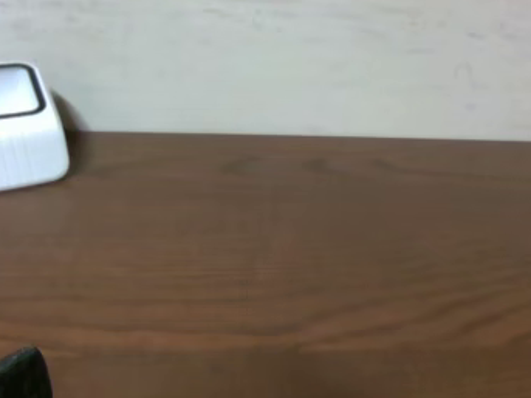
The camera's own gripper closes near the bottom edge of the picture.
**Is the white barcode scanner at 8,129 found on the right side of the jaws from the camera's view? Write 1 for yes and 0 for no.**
0

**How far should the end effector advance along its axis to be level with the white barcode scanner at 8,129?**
35.8 cm from the fingertips.

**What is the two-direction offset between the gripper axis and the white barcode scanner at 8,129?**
Go 25.9 cm left and 4.7 cm down.

